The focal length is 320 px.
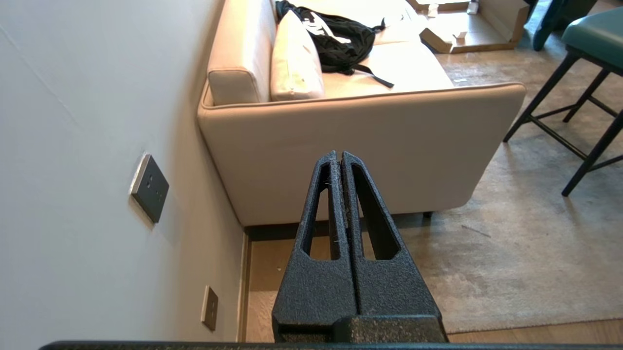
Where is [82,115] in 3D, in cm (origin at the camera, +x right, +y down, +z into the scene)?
(-26.9, -7.7, 37.1)

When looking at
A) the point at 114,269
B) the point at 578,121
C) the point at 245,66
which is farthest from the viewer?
the point at 578,121

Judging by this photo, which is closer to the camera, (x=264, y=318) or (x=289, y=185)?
(x=289, y=185)

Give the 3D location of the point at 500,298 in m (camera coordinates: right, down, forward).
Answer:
(0.659, 0.409, 1.106)

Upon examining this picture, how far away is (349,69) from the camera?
1.287 metres

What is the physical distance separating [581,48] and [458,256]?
860 mm

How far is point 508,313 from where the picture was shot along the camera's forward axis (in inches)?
42.29

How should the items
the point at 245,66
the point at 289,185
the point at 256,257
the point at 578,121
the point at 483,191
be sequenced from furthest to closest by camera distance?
the point at 578,121, the point at 483,191, the point at 256,257, the point at 289,185, the point at 245,66

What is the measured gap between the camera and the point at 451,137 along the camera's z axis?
0.887 metres

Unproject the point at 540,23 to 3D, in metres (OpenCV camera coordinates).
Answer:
(1.642, -1.144, 2.266)

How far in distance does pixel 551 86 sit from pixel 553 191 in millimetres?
449

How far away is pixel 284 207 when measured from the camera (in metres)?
1.087

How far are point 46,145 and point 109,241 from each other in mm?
143

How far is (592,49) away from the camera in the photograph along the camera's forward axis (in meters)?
1.091

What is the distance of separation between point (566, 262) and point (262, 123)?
122.0 centimetres

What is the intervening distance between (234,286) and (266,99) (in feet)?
1.991

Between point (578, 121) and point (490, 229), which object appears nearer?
point (490, 229)

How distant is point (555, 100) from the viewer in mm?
1775

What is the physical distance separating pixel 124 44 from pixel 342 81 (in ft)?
2.943

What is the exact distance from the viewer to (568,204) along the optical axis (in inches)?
52.47

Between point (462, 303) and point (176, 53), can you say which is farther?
point (462, 303)

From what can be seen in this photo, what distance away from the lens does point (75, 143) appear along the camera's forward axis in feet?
1.162

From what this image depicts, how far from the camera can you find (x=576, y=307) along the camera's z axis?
1.075 meters
